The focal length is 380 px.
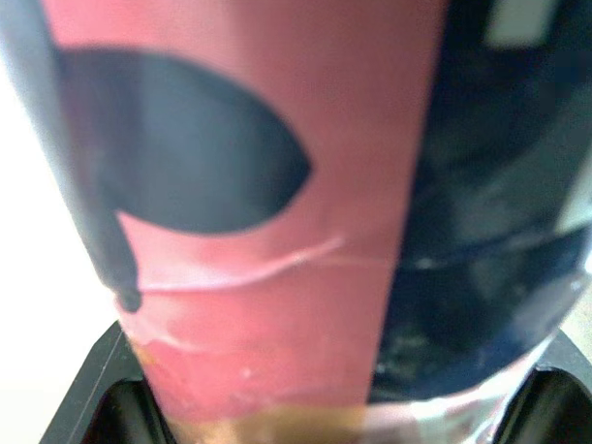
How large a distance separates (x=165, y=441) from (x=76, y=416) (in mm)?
19

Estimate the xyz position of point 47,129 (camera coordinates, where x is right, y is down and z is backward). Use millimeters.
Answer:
(-32, -12, -49)

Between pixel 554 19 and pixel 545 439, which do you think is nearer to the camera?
pixel 554 19

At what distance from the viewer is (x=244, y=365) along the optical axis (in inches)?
2.09

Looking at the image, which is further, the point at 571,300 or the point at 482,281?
the point at 571,300

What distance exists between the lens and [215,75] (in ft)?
0.121

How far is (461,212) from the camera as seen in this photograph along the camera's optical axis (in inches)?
1.70

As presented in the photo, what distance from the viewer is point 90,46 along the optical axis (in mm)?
39

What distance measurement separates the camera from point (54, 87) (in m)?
0.044

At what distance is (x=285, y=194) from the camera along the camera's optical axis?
41mm

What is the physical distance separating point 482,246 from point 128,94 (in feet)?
0.144

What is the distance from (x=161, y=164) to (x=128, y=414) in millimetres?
46

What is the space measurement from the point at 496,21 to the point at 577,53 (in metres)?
0.011

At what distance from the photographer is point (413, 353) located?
5.1 centimetres

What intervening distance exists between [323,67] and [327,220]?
0.62 inches

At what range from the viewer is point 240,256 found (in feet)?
0.148

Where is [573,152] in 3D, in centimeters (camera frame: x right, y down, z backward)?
(3.3, -0.8, -4.5)

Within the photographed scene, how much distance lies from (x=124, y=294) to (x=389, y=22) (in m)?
0.049

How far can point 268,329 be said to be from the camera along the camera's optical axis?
49 mm

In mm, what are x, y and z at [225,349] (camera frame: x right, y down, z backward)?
(-10, 18, -53)

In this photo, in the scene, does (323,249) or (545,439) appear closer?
(323,249)
